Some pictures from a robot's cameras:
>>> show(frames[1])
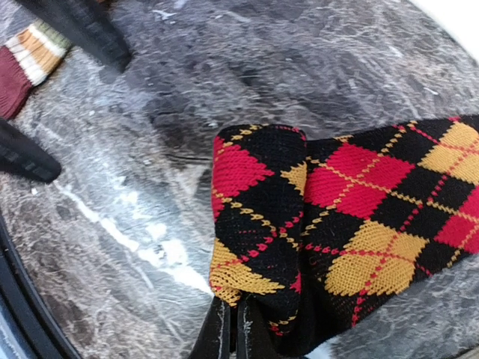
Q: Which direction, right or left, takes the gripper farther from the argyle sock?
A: Left
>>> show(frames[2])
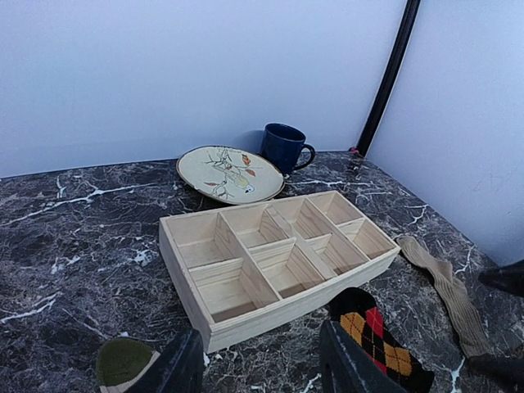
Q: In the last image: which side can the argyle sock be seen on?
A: Right
